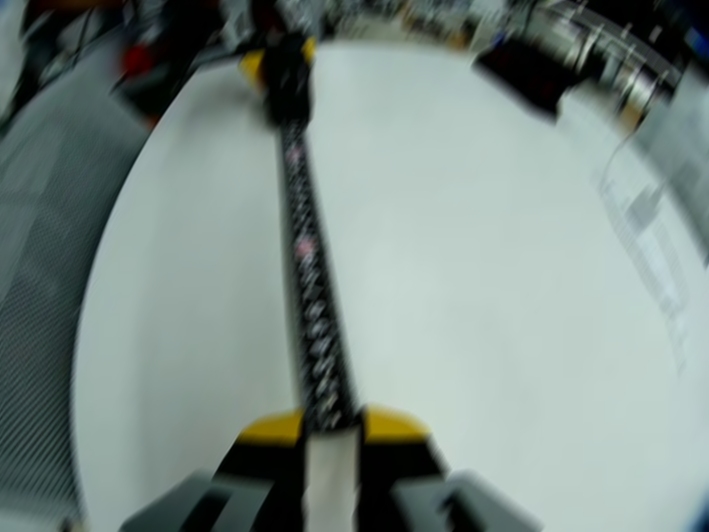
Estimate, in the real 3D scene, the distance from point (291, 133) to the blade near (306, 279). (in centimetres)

15.9

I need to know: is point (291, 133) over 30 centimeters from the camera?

Nope.

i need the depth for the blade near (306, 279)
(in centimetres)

15.8

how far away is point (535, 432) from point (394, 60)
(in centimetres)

52.2

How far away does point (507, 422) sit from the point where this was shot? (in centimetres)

12.2

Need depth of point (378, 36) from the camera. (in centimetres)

261.9

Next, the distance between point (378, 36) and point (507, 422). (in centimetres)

387.9

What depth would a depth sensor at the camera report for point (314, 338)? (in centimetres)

13.9

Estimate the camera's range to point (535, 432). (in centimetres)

11.8

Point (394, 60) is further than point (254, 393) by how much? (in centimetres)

25.7

